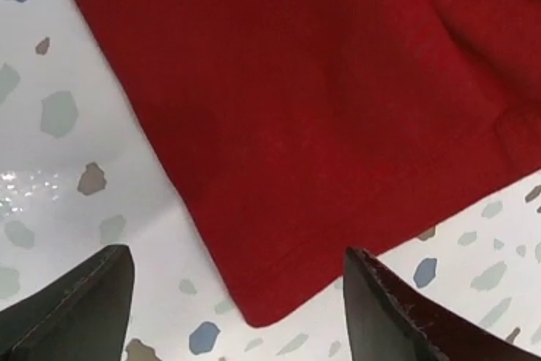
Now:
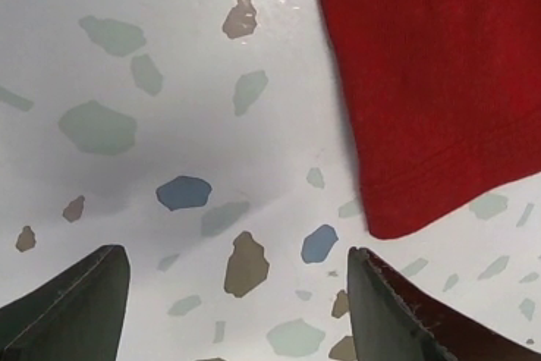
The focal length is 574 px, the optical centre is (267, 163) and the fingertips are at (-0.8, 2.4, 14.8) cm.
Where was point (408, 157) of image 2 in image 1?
[265, 259]
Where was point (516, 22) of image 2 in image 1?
[332, 144]
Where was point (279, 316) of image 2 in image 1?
out of view
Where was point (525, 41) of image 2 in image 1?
[344, 156]
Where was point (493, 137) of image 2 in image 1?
[338, 231]
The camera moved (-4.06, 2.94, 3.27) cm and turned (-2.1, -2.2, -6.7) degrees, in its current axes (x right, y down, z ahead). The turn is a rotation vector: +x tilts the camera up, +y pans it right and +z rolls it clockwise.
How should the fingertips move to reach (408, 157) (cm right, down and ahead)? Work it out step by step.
Same point in image 1: (265, 259)
Lens distortion: small
Corrected for the turn = (265, 259) rotated by (2.1, 2.2, 6.7) degrees = (277, 238)
Parallax in x = 277 - 408 = -131 px
Pixels from centre = 277 - 267 = 10 px
Depth = (focal length * move right - pixels from centre * move ahead) / parallax = (574 * (-4.06) - 10 * 3.27) / (-131) = (-2330.44 - 32.7) / (-131) = -2363.14 / (-131) = 18.0 cm
Right of the camera = (x - centre x) * depth / focal length = (408 - 267) * 18.0 / 574 = 4.4 cm
Down from the camera = (y - centre y) * depth / focal length = (157 - 163) * 18.0 / 574 = -0.2 cm
From the fingertips = (right, down, depth) - fingertips = (4.4, -0.2, 18.0) - (-0.8, 2.4, 14.8) = (5.2, -2.6, 3.2) cm
Between the fingers? no
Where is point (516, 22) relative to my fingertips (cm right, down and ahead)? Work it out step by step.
Same point in image 1: (332, 144)
Lens distortion: small
Corrected for the turn = (332, 144) rotated by (2.1, 2.2, 6.7) degrees = (358, 132)
Parallax in x = 358 - 516 = -158 px
Pixels from centre = 358 - 267 = 91 px
Depth = (focal length * move right - pixels from centre * move ahead) / parallax = (574 * (-4.06) - 91 * 3.27) / (-158) = (-2330.44 - 297.57) / (-158) = -2628.01 / (-158) = 16.6 cm
Right of the camera = (x - centre x) * depth / focal length = (516 - 267) * 16.6 / 574 = 7.2 cm
Down from the camera = (y - centre y) * depth / focal length = (22 - 163) * 16.6 / 574 = -4.1 cm
From the fingertips = (right, down, depth) - fingertips = (7.2, -4.1, 16.6) - (-0.8, 2.4, 14.8) = (8.0, -6.5, 1.8) cm
Between the fingers? no
